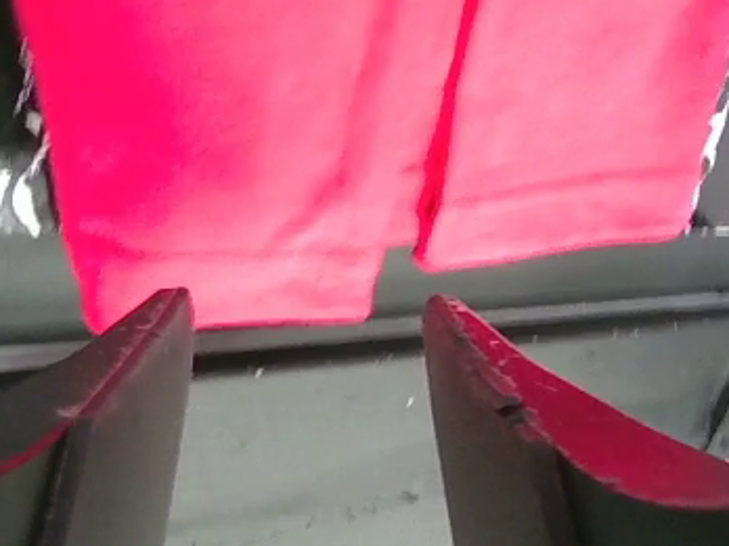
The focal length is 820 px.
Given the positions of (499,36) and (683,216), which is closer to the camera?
(499,36)

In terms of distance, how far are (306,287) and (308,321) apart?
0.035 feet

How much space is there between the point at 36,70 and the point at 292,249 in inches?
3.05

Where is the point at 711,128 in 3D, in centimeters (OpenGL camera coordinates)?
(12.5, 5.3, -29.8)

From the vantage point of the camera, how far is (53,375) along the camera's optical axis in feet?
0.34

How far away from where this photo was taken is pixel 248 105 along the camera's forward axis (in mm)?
181

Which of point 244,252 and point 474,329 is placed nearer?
point 474,329

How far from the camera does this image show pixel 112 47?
0.518 ft

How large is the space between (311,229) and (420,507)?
139 mm

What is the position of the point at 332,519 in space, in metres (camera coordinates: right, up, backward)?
(-0.011, -0.082, -0.277)

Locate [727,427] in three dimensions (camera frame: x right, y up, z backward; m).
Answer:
(0.172, -0.073, -0.403)

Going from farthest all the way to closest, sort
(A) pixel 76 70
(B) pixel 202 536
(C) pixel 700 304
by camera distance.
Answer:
(C) pixel 700 304
(B) pixel 202 536
(A) pixel 76 70

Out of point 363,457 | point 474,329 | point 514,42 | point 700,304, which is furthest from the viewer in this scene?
point 700,304

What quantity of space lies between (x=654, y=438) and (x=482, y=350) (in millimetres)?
33

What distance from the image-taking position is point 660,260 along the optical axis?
1.090ft

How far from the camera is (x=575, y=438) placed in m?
0.09

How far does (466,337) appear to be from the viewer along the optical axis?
0.412 feet

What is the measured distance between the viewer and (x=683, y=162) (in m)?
0.27

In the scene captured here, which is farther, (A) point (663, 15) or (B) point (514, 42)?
(A) point (663, 15)

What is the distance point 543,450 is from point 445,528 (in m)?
0.24

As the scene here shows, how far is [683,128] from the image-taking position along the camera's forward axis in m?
0.27

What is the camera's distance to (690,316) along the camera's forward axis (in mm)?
356

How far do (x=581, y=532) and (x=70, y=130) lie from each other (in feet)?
0.42
